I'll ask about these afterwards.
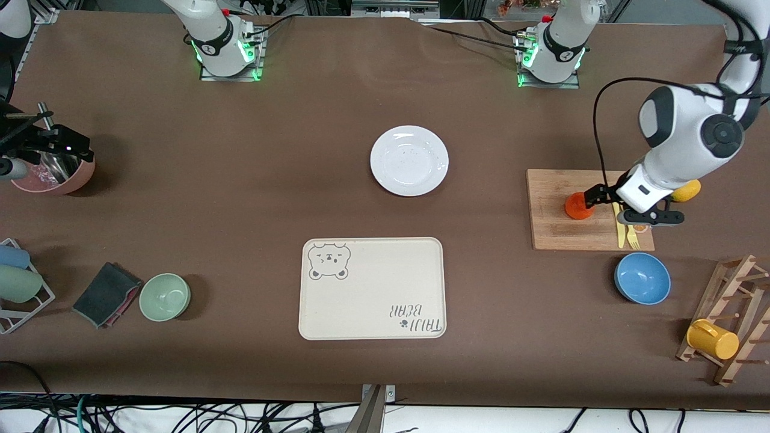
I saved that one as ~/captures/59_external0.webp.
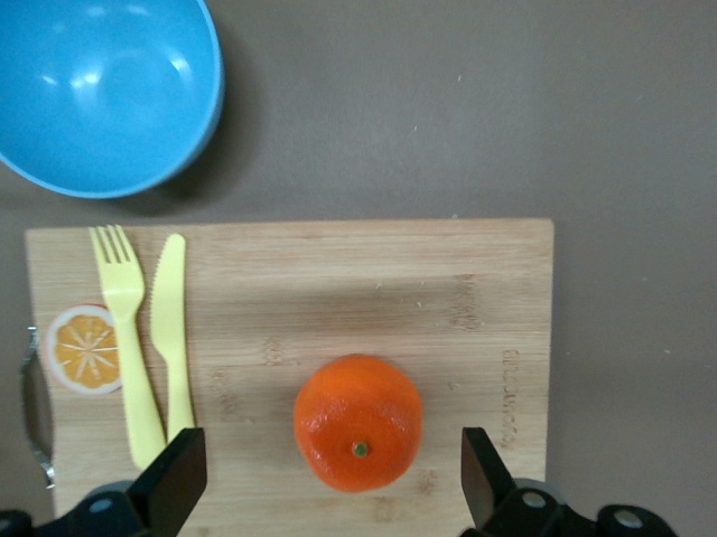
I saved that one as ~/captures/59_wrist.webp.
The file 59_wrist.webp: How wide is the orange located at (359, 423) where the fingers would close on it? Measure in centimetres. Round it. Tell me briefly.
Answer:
About 7 cm, judging by the image.
